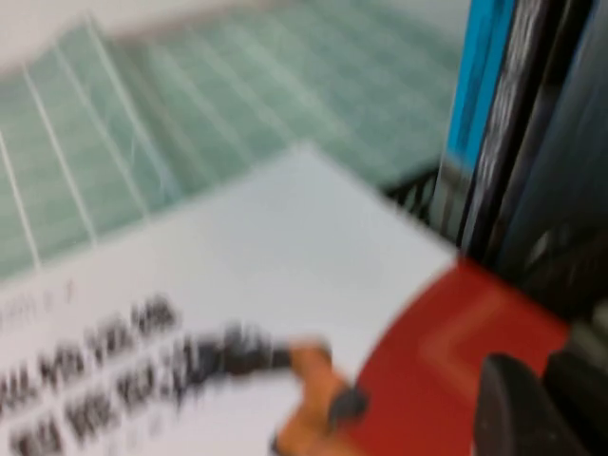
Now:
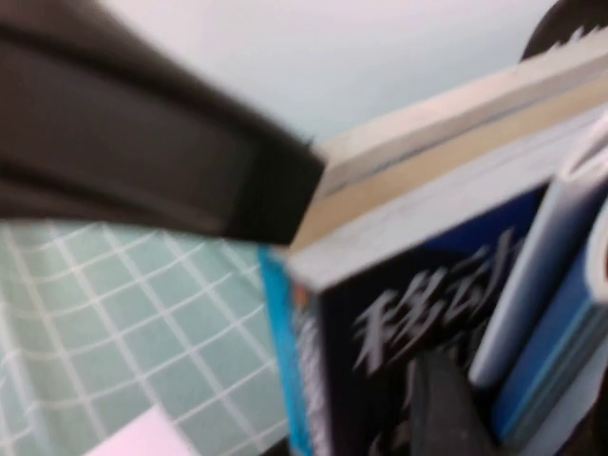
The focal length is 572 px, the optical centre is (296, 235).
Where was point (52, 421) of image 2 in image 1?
[185, 178]
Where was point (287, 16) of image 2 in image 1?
out of view
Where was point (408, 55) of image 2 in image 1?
out of view
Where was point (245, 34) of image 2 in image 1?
out of view
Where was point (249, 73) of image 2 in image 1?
out of view
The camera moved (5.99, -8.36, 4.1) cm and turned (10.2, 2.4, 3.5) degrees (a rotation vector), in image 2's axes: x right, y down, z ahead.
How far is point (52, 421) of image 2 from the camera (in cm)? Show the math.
Same point in image 1: (185, 178)
Lens distortion: small
Corrected for the turn = (185, 178) rotated by (-10.2, -2.4, -3.5) degrees = (160, 288)
Shift in y = 288 - 421 = -133 px
Pixels from centre = 288 - 235 = 53 px
Depth = (focal length * move down - pixels from centre * move ahead) / shift = (572 * (-8.36) - 53 * 4.1) / (-133) = (-4781.92 - 217.3) / (-133) = -4999.22 / (-133) = 37.6 cm
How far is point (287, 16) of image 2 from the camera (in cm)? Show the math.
Same point in image 1: out of view, so can't triangulate
Depth by eye: about 51.8 cm
